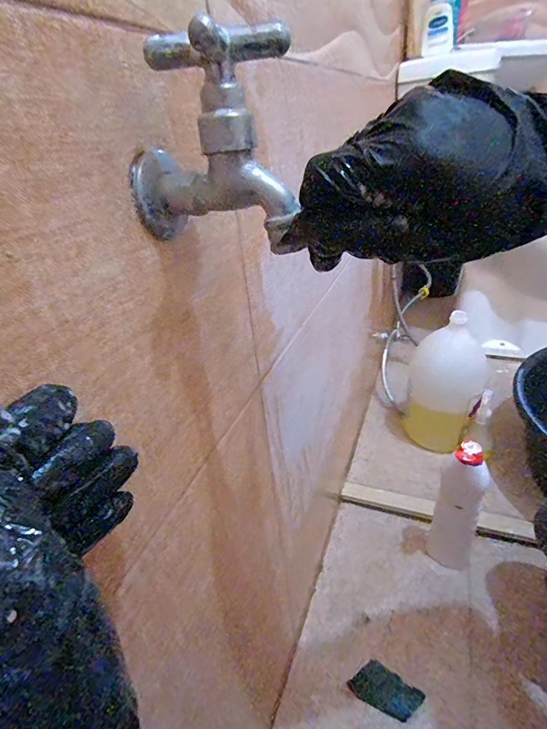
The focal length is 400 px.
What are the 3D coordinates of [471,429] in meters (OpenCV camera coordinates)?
(0.395, 0.129, 0.801)

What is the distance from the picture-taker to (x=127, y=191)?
19.2 cm

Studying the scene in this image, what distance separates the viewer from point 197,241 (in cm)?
25.2

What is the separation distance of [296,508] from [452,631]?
0.31m

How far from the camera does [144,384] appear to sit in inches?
8.67

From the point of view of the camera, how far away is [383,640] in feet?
1.93

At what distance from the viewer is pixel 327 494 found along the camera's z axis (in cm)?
78.6

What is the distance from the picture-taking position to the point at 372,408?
1.01 metres

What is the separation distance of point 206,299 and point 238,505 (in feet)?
0.62

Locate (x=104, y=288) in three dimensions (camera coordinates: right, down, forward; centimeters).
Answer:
(-7.8, -3.6, 18.6)

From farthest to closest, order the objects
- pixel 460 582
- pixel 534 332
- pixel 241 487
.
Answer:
pixel 534 332 > pixel 460 582 > pixel 241 487

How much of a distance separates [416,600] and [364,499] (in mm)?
196

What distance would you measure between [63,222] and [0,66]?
0.170 feet

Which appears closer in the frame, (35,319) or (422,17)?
(35,319)

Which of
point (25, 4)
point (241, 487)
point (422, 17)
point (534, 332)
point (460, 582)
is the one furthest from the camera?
point (534, 332)

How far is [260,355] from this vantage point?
1.188 ft

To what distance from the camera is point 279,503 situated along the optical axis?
1.517 feet

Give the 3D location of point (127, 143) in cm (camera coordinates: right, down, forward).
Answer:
(-6.9, -10.4, 18.8)

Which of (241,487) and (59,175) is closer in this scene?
(59,175)

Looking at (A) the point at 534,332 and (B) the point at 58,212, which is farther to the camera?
(A) the point at 534,332

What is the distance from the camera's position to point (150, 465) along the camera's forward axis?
0.23 m

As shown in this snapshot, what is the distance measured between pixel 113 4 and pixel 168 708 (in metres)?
0.61

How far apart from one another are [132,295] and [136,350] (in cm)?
2.9
